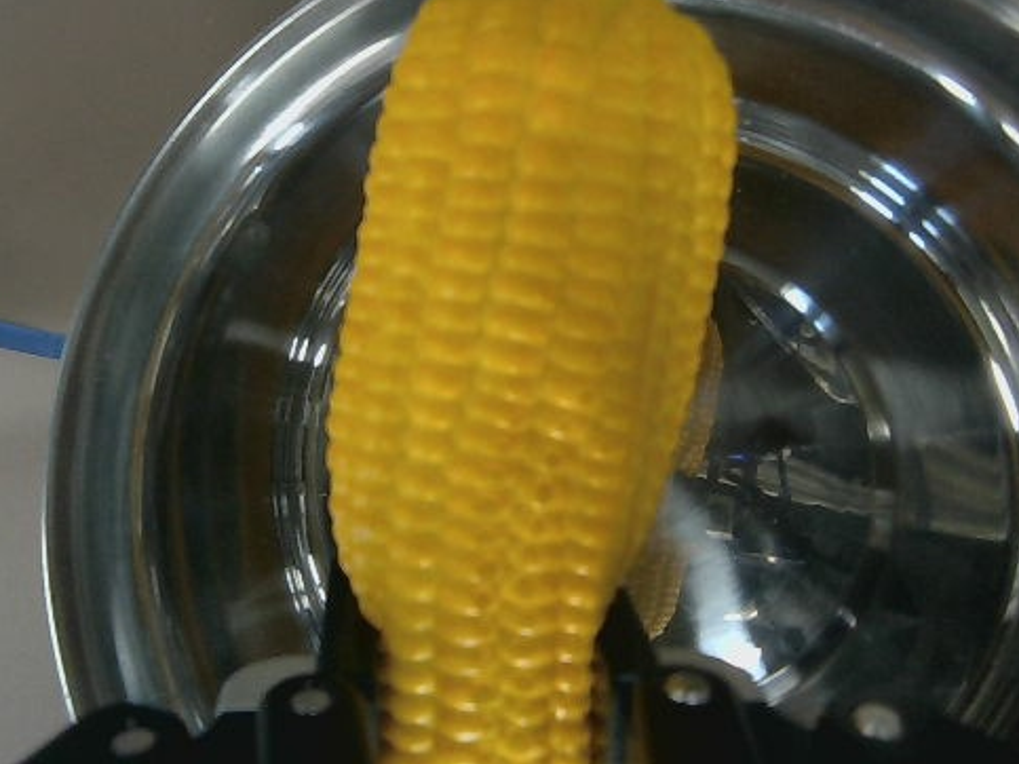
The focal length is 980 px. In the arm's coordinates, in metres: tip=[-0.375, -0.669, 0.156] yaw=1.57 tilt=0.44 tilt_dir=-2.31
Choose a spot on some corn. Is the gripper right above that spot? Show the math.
Corn: pixel (551, 174)
Going straight down, the gripper lands at: (467, 613)
Offset right in the image ≈ 0.020 m
Offset up in the image ≈ 0.066 m
Image right, in the arm's axes = (cos(yaw), sin(yaw)) = (cos(1.57), sin(1.57)) = (0.001, 1.000)
Image up, in the arm's axes = (-sin(yaw), cos(yaw)) = (-1.000, 0.001)
Move = offset right × image right + offset up × image up = 0.020 × (0.001, 1.000) + 0.066 × (-1.000, 0.001) = (-0.066, 0.020) m
Target = tip + move = (-0.375, -0.669) + (-0.066, 0.020) = (-0.441, -0.649) m
Distance to move = √((-0.066)² + 0.020²) = 0.069 m
Lined up (within 0.02 m)? 0.069 ≥ 0.02, so no
